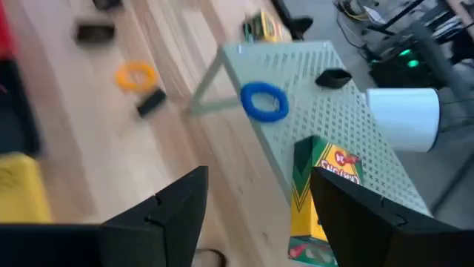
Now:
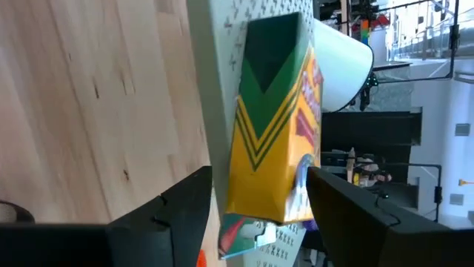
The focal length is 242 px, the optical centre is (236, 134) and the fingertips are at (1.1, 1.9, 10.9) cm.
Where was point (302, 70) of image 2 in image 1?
[320, 160]
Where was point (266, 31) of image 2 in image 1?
[301, 146]
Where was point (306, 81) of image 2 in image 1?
[327, 165]
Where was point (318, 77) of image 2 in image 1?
[347, 159]
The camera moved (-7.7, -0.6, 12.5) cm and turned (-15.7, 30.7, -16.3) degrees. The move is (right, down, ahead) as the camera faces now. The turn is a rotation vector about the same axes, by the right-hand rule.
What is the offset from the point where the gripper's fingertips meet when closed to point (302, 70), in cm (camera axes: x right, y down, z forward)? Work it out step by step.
Same point in image 1: (320, 160)
Lens distortion: small
Corrected for the turn = (320, 160) rotated by (15.7, -30.7, 16.3) degrees = (187, 96)
Disparity in x = 187 - 302 = -115 px
Pixels from centre = 187 - 236 = -49 px
Depth = (focal length × move right - pixels from centre × move ahead) / disparity = (242 × (-7.7) - (-49) × 12.5) / (-115) = (-1863.4 - (-612.5)) / (-115) = -1250.9 / (-115) = 10.9 cm
Right of the camera = (x - centre x) × depth / focal length = (302 - 236) × 10.9 / 242 = 3.0 cm
Down from the camera = (y - centre y) × depth / focal length = (70 - 134) × 10.9 / 242 = -2.9 cm
From the fingertips = (right, down, depth) - fingertips = (3.0, -2.9, 10.9) - (1.1, 1.9, 10.9) = (1.9, -4.8, 0.0) cm
Between the fingers? no
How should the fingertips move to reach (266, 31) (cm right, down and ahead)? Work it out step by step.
Same point in image 1: (301, 146)
Lens distortion: small
Corrected for the turn = (301, 146) rotated by (15.7, -30.7, 16.3) degrees = (173, 77)
Disparity in x = 173 - 266 = -93 px
Pixels from centre = 173 - 236 = -63 px
Depth = (focal length × move right - pixels from centre × move ahead) / disparity = (242 × (-7.7) - (-63) × 12.5) / (-93) = (-1863.4 - (-787.5)) / (-93) = -1075.9 / (-93) = 11.6 cm
Right of the camera = (x - centre x) × depth / focal length = (266 - 236) × 11.6 / 242 = 1.4 cm
Down from the camera = (y - centre y) × depth / focal length = (31 - 134) × 11.6 / 242 = -4.9 cm
From the fingertips = (right, down, depth) - fingertips = (1.4, -4.9, 11.6) - (1.1, 1.9, 10.9) = (0.3, -6.8, 0.7) cm
Between the fingers? no
